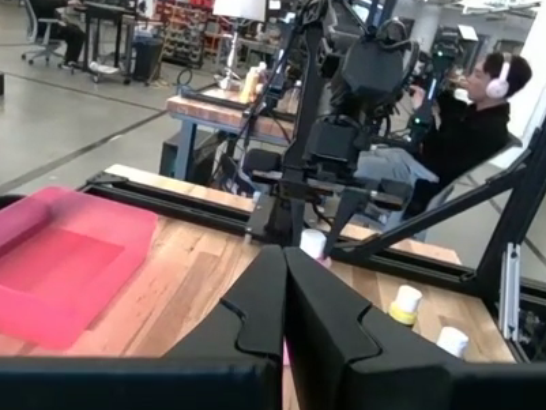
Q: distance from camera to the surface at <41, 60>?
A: The camera is separated from the surface at <41, 60> by 5.169 m.
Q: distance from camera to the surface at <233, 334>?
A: The camera is separated from the surface at <233, 334> by 0.065 m.
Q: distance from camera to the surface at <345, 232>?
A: The camera is separated from the surface at <345, 232> by 0.905 m.
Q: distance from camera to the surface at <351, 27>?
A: The camera is separated from the surface at <351, 27> by 0.585 m.
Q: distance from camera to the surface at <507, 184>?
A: The camera is separated from the surface at <507, 184> by 0.737 m.
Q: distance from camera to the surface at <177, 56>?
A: The camera is separated from the surface at <177, 56> by 5.250 m.
